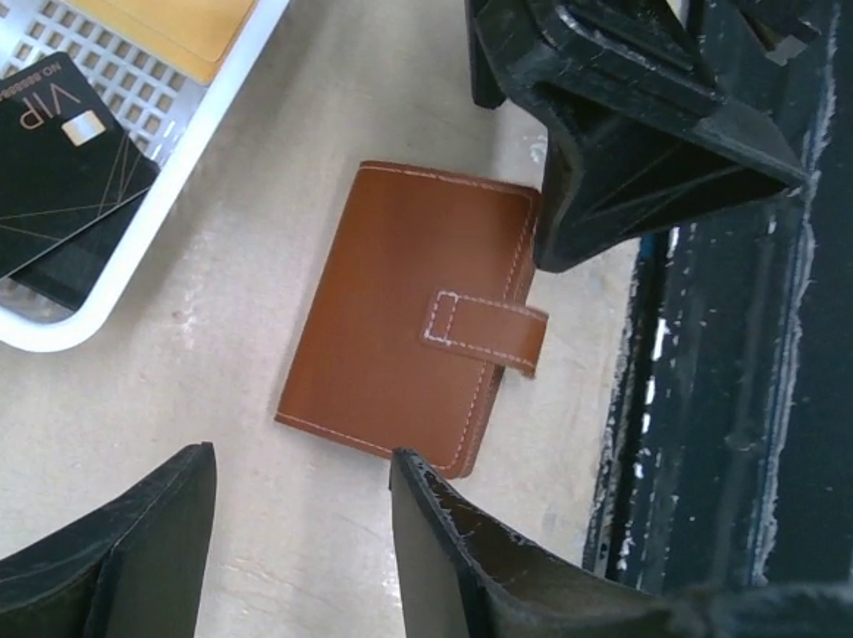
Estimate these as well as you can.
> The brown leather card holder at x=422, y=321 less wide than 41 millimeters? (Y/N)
N
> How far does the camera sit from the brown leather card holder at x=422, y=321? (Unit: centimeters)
22.0 centimeters
